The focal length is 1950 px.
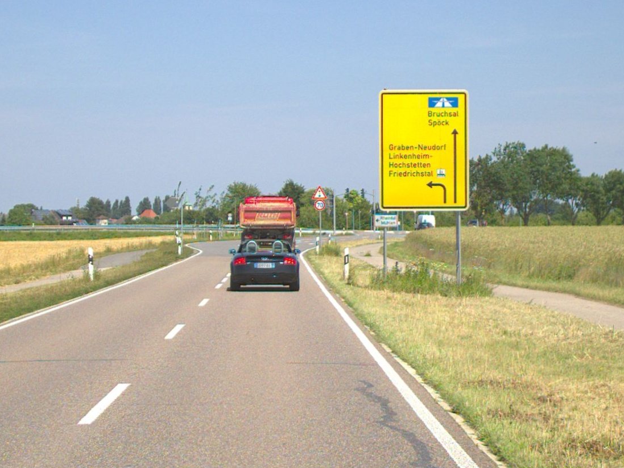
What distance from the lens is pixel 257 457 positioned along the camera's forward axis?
1312cm

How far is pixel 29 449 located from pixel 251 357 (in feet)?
32.3

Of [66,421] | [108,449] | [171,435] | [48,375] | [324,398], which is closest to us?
[108,449]

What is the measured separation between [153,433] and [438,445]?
219 centimetres

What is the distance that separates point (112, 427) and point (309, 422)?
1.61m

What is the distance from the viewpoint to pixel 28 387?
62.9 feet

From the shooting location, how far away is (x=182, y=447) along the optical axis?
13.7 metres

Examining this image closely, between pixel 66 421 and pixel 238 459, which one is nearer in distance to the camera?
pixel 238 459

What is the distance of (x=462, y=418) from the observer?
16112 mm

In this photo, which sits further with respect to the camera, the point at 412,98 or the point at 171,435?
the point at 412,98

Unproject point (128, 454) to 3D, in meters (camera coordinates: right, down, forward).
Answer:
(-1.25, 1.49, 13.21)

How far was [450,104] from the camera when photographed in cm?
4932

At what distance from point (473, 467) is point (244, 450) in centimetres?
175

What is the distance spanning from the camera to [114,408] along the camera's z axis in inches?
660

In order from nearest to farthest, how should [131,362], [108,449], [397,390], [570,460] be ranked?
[570,460]
[108,449]
[397,390]
[131,362]

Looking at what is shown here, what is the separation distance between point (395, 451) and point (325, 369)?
793 centimetres

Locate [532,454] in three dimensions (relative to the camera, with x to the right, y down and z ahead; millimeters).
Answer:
(1480, 1471, 13083)

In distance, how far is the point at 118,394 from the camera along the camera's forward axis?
18.1 metres

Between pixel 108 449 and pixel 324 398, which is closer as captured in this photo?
pixel 108 449

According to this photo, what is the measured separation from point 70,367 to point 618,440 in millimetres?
9075

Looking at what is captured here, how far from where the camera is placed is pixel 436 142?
49.3 meters

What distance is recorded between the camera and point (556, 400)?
17796 mm

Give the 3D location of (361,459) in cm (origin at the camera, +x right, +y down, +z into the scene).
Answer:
(33, 150, 1304)
